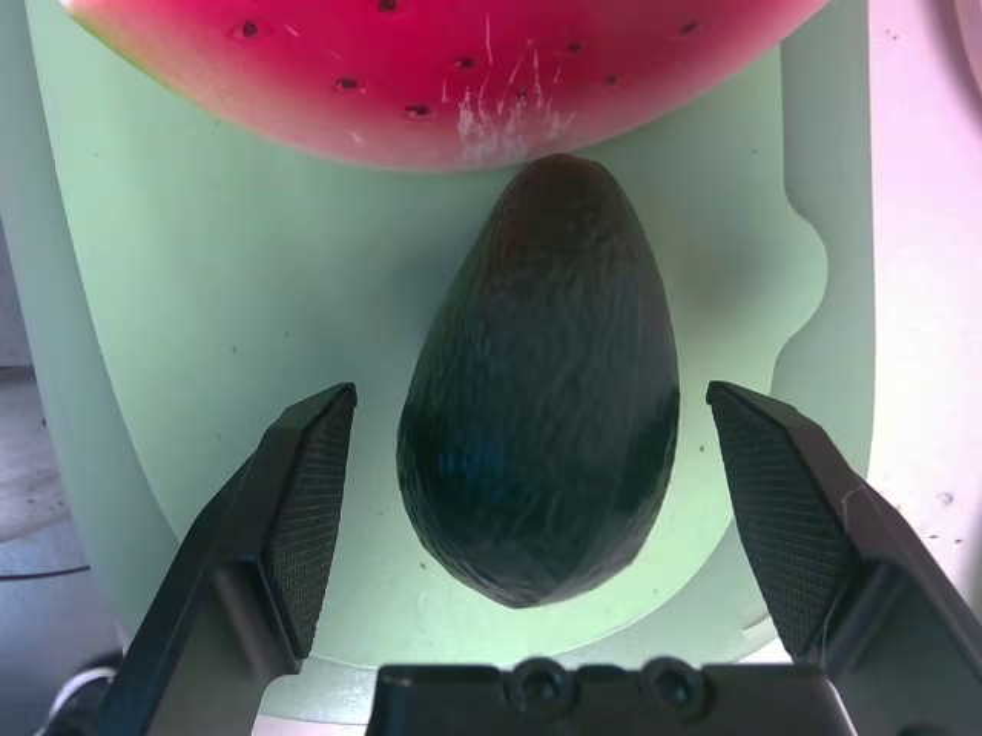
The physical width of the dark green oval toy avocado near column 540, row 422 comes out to 48 mm.
